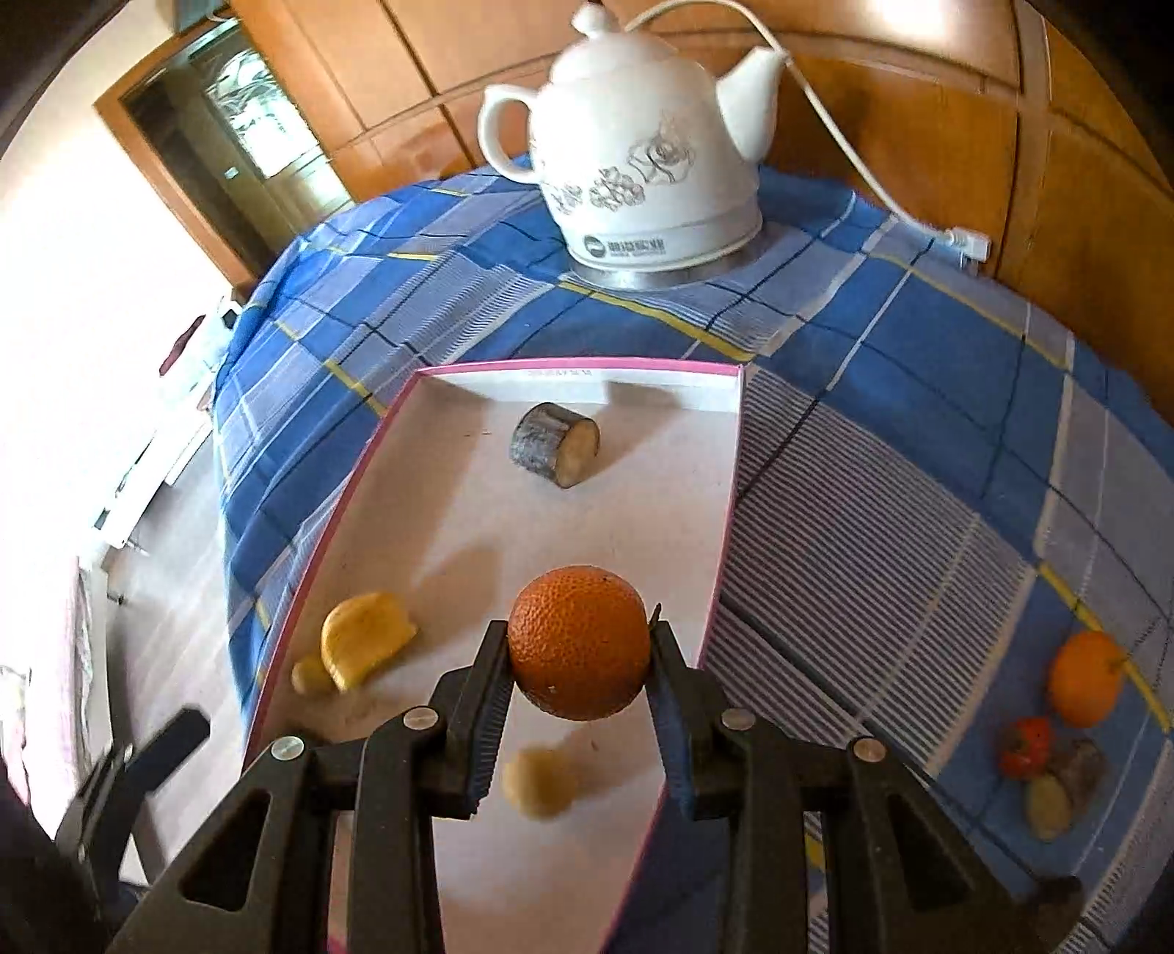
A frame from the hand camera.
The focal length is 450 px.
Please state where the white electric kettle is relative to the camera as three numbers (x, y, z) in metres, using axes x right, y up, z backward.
(0.038, 0.199, -0.187)

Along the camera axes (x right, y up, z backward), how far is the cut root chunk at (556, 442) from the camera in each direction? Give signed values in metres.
(-0.008, 0.029, -0.185)

